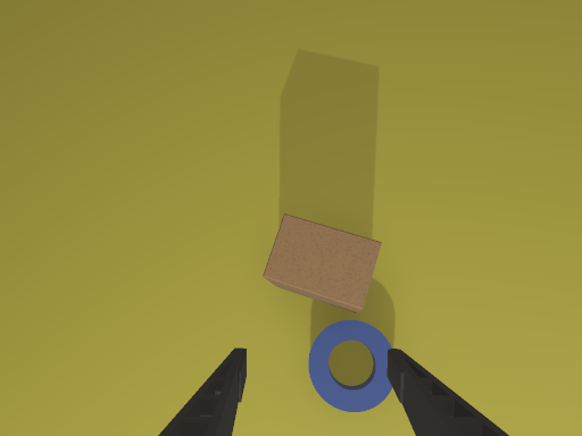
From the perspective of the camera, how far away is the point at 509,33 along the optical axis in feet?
1.135

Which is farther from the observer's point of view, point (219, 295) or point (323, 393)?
point (219, 295)

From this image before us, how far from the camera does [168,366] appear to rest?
30.4cm

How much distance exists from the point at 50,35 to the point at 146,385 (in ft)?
1.130

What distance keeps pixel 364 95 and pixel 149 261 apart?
22.7 cm

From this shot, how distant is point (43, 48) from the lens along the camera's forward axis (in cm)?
39.4

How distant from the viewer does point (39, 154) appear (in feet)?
1.193

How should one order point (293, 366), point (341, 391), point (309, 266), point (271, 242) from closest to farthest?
point (309, 266)
point (341, 391)
point (293, 366)
point (271, 242)

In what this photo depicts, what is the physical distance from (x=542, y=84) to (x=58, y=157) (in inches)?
16.50

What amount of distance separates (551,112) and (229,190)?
0.880 feet

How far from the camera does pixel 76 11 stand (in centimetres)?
40.2

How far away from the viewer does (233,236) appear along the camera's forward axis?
32.5 cm

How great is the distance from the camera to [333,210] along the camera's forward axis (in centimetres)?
32.2

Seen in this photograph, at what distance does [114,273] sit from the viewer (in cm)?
32.8

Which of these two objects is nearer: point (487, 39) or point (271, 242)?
point (271, 242)

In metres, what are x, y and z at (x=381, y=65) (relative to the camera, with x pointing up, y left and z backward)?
(0.133, -0.079, -0.351)

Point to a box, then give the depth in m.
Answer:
(322, 262), 0.238 m

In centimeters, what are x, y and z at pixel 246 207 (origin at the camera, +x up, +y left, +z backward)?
(0.9, 3.7, -33.0)
